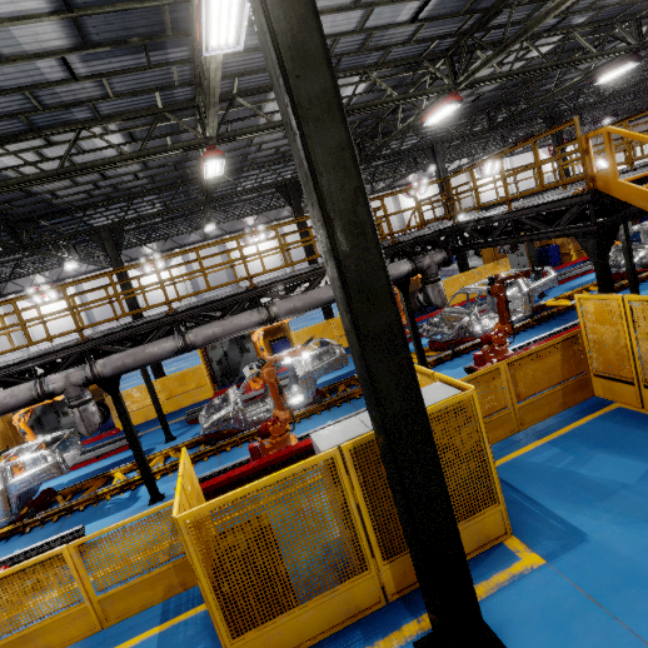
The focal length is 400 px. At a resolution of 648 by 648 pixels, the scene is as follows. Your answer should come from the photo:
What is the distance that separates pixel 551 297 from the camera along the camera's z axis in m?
16.9

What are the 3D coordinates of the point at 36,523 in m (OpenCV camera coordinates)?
(-7.33, 5.08, 10.17)

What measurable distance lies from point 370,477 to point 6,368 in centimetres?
825

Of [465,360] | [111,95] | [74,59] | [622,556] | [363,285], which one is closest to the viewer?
[363,285]

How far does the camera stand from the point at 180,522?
4.43 metres

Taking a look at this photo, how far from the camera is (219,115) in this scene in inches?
454

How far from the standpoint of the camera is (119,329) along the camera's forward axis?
9.11 m

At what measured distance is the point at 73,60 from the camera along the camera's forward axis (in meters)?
7.13

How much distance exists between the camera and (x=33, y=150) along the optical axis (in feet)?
32.6

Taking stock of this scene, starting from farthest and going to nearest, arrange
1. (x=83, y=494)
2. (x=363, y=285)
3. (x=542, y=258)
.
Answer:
(x=542, y=258) → (x=83, y=494) → (x=363, y=285)

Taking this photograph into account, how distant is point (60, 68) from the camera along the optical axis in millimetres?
7229

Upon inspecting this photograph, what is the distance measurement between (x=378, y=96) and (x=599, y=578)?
47.6 ft

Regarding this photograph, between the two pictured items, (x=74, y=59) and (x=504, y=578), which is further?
(x=74, y=59)

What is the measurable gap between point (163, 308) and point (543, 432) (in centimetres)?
2928

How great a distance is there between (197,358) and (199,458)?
57.4 feet

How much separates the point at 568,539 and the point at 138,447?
338 inches

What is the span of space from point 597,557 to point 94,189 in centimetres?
1707

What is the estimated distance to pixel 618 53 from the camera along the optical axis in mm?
13601

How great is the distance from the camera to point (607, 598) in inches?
181

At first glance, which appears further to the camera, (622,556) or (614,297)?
(614,297)

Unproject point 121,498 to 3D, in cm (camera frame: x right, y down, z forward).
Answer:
(-523, 449, 1033)

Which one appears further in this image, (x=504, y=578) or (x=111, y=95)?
(x=111, y=95)

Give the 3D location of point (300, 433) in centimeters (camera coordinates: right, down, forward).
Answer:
(-65, 298, 1104)
